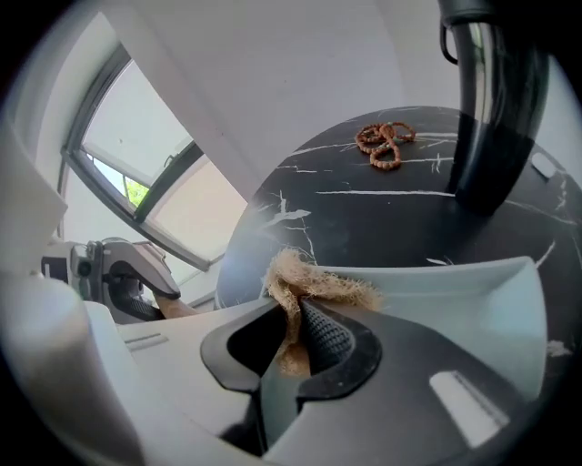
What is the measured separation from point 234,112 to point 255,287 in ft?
1.91

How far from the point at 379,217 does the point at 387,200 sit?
0.03 meters

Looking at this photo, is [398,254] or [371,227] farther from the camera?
[371,227]

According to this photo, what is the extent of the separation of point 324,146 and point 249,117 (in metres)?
0.36

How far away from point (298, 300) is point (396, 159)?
0.702 feet

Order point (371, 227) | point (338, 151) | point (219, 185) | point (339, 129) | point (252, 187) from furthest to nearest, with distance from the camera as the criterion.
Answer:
1. point (219, 185)
2. point (252, 187)
3. point (339, 129)
4. point (338, 151)
5. point (371, 227)

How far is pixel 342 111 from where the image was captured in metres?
0.49

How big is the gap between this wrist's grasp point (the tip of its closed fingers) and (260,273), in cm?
5.8

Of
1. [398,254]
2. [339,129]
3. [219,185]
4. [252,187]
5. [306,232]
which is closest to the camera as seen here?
[398,254]

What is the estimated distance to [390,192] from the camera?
0.453 feet

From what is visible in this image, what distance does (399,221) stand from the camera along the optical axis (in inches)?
4.53

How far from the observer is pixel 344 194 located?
0.17 m

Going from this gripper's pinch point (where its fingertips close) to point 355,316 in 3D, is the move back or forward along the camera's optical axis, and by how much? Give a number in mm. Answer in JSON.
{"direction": "back", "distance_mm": 39}

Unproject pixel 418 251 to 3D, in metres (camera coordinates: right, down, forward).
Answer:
(0.108, 0.019, 0.092)

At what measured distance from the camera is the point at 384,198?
138 mm

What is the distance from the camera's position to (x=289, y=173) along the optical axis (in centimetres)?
27.0

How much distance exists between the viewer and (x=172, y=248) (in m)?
1.03

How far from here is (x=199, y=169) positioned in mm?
769

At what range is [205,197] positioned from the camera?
0.90m

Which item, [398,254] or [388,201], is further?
[388,201]

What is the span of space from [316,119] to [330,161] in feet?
1.42

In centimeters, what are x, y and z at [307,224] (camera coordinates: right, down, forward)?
(2.0, -0.7, 16.8)

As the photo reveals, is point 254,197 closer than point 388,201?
No

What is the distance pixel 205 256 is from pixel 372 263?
1.53 metres

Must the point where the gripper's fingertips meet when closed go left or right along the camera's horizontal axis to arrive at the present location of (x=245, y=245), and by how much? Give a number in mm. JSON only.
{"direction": "left", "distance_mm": 62}

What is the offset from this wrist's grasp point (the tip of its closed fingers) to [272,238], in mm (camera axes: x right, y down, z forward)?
(-19, -42, 76)

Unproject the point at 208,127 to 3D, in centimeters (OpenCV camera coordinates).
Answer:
(-31.2, -38.3, 40.0)
